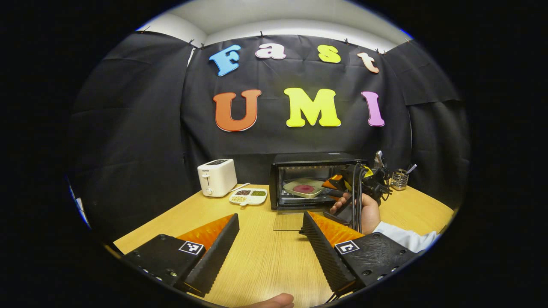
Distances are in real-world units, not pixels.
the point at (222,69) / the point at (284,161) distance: 86.6 centimetres
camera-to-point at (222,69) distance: 73.3 centimetres
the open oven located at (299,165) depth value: 41.6 centimetres
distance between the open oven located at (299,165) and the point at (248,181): 46.8 centimetres
